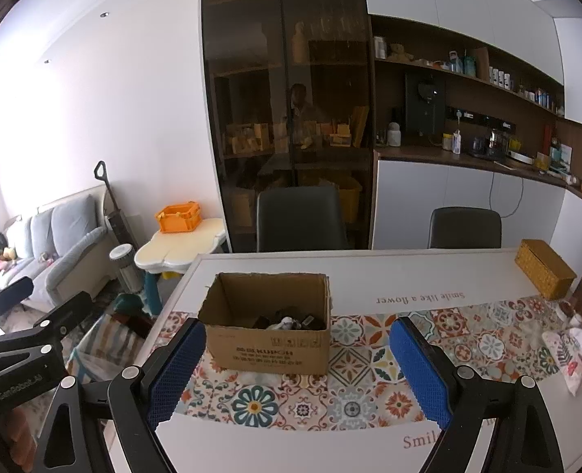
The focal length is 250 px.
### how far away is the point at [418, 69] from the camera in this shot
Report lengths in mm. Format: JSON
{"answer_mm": 1112}

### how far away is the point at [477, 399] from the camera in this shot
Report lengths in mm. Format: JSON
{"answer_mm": 51}

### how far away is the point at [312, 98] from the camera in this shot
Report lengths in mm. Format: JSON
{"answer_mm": 1156}

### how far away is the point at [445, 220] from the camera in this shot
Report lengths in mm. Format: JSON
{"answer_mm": 800}

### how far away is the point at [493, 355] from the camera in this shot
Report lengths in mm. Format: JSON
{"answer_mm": 396}

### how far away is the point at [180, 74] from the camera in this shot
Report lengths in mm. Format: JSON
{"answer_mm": 1361}

